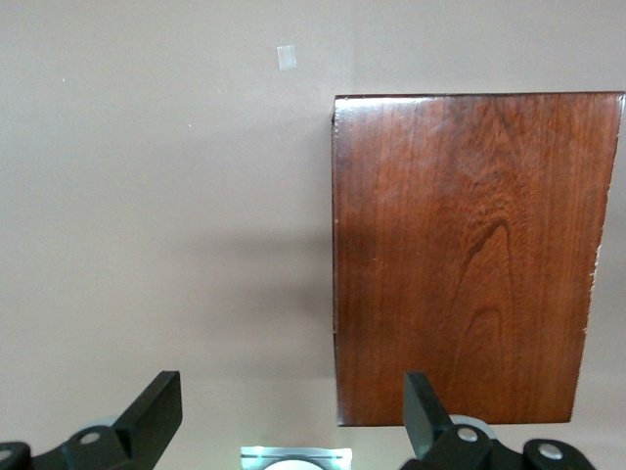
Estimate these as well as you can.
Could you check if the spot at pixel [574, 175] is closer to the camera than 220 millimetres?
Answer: no
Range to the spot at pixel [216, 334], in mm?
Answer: 617
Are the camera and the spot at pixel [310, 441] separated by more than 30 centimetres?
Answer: yes
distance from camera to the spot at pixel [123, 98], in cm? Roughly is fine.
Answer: 53
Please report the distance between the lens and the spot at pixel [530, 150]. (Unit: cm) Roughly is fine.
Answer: 34
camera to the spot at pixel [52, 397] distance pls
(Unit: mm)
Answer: 647
